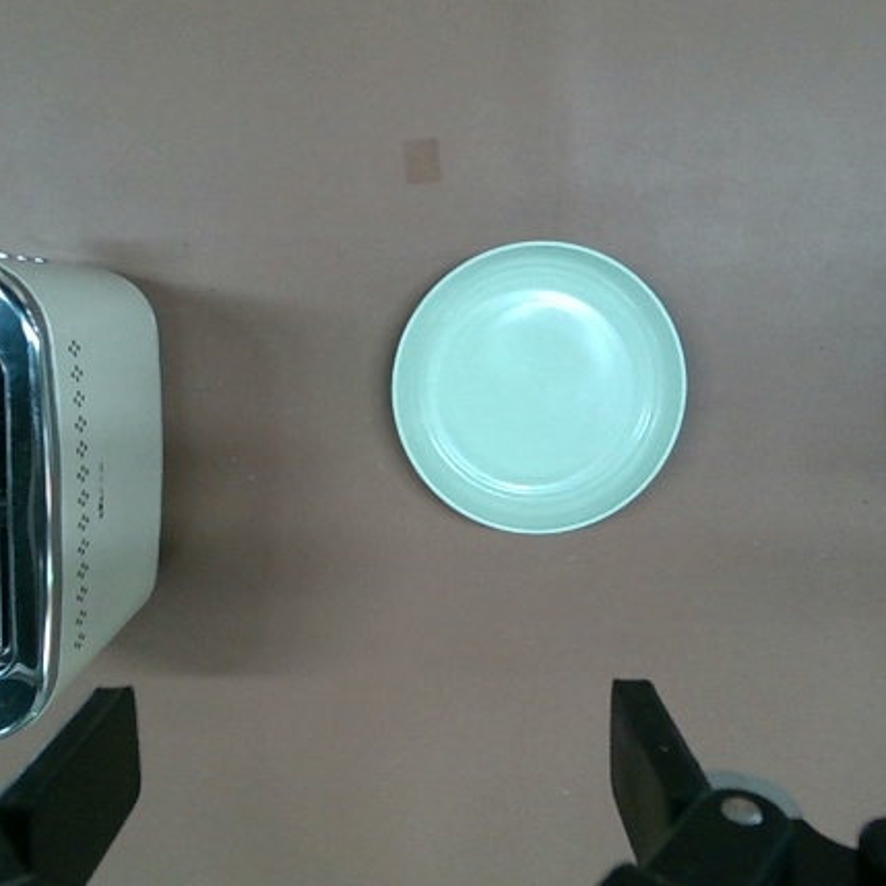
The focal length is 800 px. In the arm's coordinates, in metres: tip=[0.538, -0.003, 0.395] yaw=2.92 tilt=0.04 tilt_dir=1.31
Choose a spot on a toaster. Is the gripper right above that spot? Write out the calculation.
Toaster: pixel (73, 494)
Going straight down, the gripper lands at: (416, 417)
Offset right in the image ≈ -0.174 m
Offset up in the image ≈ -0.015 m
Image right, in the arm's axes = (cos(yaw), sin(yaw)) = (cos(2.92), sin(2.92)) = (-0.976, 0.220)
Image up, in the arm's axes = (-sin(yaw), cos(yaw)) = (-0.220, -0.976)
Move = offset right × image right + offset up × image up = -0.174 × (-0.976, 0.220) + (-0.015) × (-0.220, -0.976) = (0.173, -0.024) m
New position = tip + move = (0.538, -0.003) + (0.173, -0.024) = (0.711, -0.027) m
Length of the move = √(0.173² + (-0.024)²) = 0.175 m
Lined up (within 0.02 m)? 0.175 ≥ 0.02, so no
